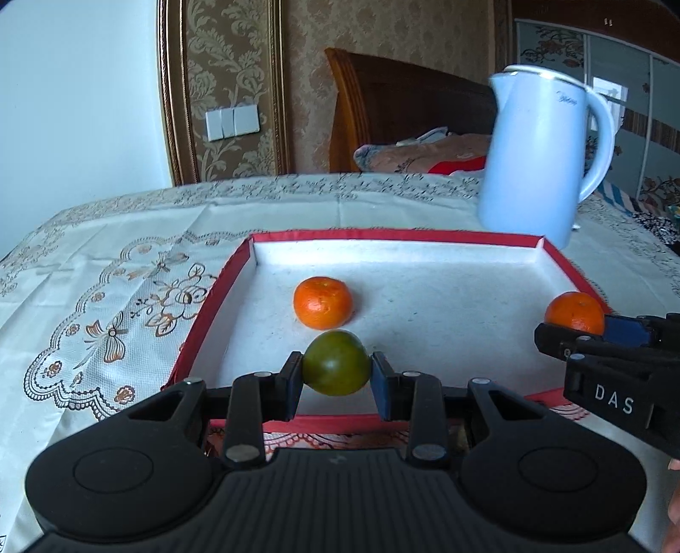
measured depth of pixel (393, 470): 5 centimeters
which farther pixel (390, 508) or pixel (476, 79): pixel (476, 79)
distant one of pixel (507, 85), pixel (222, 163): pixel (222, 163)
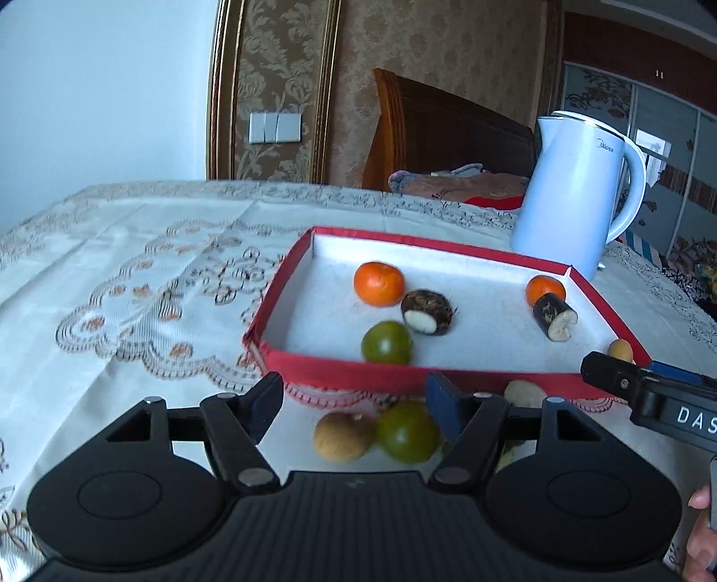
measured depth of pixel (380, 90): 108 centimeters
which farther pixel (602, 146) or pixel (131, 65): pixel (131, 65)
distant one of pixel (399, 156), pixel (636, 249): pixel (636, 249)
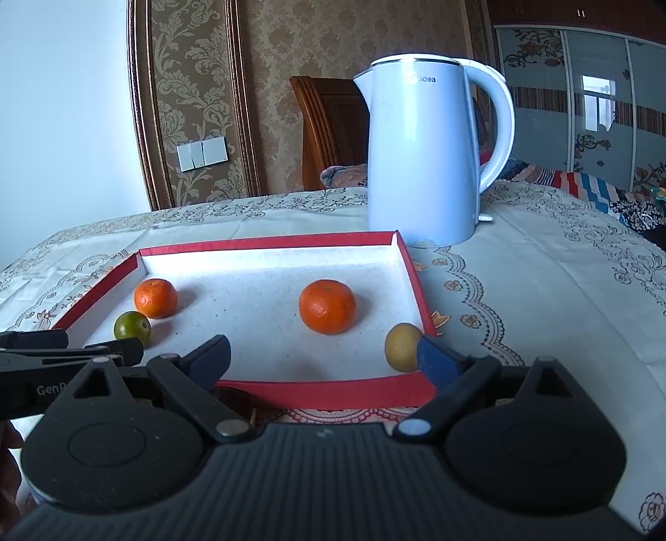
measured depth of pixel (485, 137): 217 centimeters
which farther pixel (335, 294) or pixel (251, 139): pixel (251, 139)
distant one of pixel (557, 81), pixel (236, 156): pixel (557, 81)
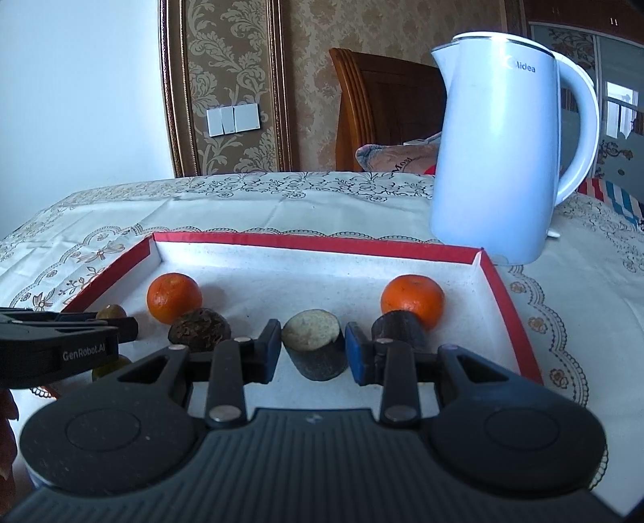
measured depth of pixel (107, 347): 13 centimeters
which farther pixel (204, 258) or pixel (514, 309): pixel (204, 258)
distant one of pixel (352, 88), pixel (108, 275): pixel (352, 88)
